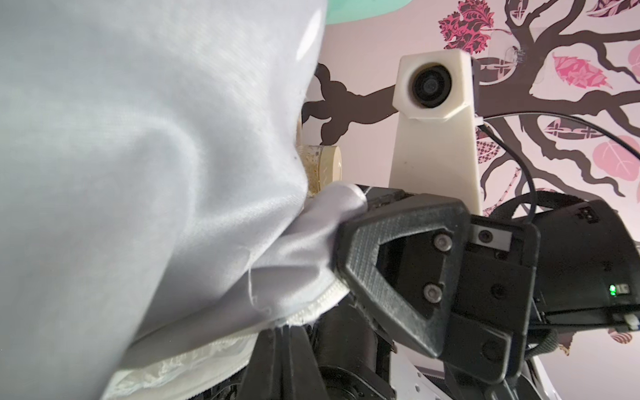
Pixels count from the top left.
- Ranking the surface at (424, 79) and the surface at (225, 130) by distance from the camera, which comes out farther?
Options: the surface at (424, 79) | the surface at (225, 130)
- the surface at (424, 79)
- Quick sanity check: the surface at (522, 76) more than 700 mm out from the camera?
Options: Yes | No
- No
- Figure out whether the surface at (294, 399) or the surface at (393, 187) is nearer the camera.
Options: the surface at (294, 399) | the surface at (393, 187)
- the surface at (294, 399)
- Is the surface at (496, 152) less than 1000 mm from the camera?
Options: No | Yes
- Yes
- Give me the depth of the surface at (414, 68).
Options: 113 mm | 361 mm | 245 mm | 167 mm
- 167 mm
